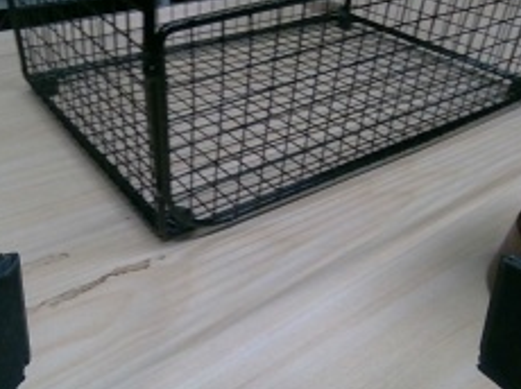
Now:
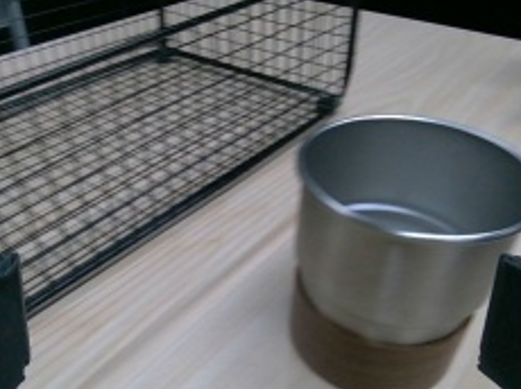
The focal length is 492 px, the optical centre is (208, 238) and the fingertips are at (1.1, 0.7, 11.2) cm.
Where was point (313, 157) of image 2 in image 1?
out of view
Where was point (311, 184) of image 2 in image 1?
out of view
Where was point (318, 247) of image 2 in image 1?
out of view
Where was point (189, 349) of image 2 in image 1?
[387, 280]
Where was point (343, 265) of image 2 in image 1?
out of view
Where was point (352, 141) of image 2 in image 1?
out of view
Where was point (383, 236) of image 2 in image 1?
out of view
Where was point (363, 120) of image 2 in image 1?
out of view
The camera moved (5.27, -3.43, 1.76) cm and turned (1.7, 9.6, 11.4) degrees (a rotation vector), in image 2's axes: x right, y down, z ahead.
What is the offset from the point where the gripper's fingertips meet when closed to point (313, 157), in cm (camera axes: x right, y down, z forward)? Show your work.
In image 1: out of view, so can't triangulate
Estimated depth ~ 18.0 cm
Right of the camera = (x - centre x) * depth / focal length = (313 - 208) * 18.0 / 492 = 3.8 cm
Down from the camera = (y - centre y) * depth / focal length = (157 - 238) * 18.0 / 492 = -3.0 cm
Offset = (right, down, depth) - fingertips = (3.8, -3.0, 18.0) - (1.1, 0.7, 11.2) = (2.7, -3.7, 6.8) cm
Would the fingertips close on that exact spot? no
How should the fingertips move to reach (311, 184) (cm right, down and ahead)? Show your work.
In image 1: out of view, so can't triangulate
Estimated depth ~ 15.2 cm
Right of the camera = (x - centre x) * depth / focal length = (311 - 208) * 15.2 / 492 = 3.2 cm
Down from the camera = (y - centre y) * depth / focal length = (184 - 238) * 15.2 / 492 = -1.7 cm
Offset = (right, down, depth) - fingertips = (3.2, -1.7, 15.2) - (1.1, 0.7, 11.2) = (2.1, -2.4, 4.0) cm
Would the fingertips close on that exact spot? no
